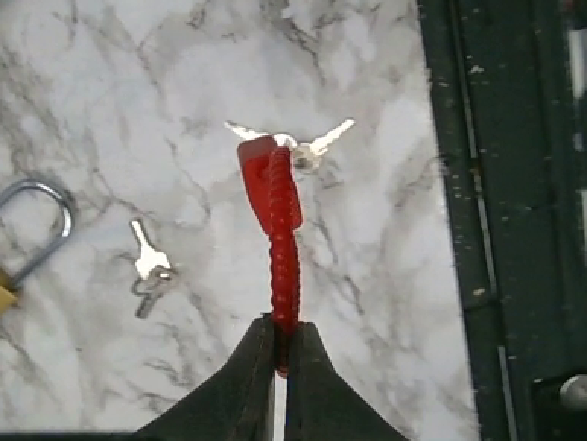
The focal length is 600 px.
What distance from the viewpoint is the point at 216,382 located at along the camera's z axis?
0.331 ft

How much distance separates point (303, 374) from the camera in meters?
0.104

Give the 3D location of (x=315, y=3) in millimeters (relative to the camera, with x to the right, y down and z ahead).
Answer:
(13, -122, 346)

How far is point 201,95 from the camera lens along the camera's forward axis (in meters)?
0.358

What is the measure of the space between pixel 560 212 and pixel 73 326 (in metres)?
0.328

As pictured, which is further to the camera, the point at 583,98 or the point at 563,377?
the point at 563,377

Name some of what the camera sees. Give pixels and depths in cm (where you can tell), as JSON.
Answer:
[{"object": "loose small silver key", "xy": [146, 263], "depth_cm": 38.5}, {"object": "red ribbed strip", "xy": [279, 256]}, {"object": "silver shackle", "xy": [63, 199], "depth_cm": 37.1}]

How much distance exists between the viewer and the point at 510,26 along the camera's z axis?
0.351 meters

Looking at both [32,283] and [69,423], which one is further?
[69,423]

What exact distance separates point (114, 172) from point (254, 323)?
25.5 centimetres

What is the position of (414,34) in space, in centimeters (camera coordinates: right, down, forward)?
(7.0, -10.7, 35.0)

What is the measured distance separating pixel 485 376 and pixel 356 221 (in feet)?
0.502

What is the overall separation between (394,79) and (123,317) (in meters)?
0.230

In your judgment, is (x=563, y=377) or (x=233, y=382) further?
(x=563, y=377)

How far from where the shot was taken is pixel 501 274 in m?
0.393

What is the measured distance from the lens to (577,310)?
398 millimetres

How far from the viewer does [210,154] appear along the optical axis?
0.367 meters

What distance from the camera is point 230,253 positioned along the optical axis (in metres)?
0.384
